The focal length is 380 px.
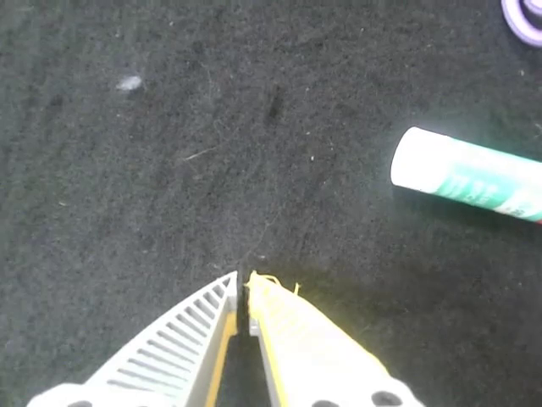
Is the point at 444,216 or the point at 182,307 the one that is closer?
the point at 182,307

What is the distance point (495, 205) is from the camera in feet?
0.474

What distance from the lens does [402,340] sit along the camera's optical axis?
15.1cm

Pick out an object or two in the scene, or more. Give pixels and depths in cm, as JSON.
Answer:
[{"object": "glue stick", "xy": [470, 181], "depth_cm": 14.0}]

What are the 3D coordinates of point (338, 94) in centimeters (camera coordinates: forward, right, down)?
(15.8, 3.1, -4.3)

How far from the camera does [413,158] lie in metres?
0.140

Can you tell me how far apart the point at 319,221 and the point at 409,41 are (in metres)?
0.084

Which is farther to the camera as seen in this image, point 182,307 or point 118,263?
point 118,263

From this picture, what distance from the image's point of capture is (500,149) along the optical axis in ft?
0.517

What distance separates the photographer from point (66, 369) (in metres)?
0.150

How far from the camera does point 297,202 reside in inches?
6.05

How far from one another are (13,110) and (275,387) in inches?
5.83

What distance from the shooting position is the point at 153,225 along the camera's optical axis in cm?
15.4

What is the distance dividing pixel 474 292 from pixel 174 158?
0.429 ft

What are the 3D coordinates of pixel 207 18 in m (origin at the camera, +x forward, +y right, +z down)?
(0.161, -0.023, -0.075)

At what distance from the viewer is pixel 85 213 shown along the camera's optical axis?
15.5 cm

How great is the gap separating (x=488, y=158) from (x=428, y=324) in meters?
0.067

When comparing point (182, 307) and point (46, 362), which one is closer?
point (182, 307)
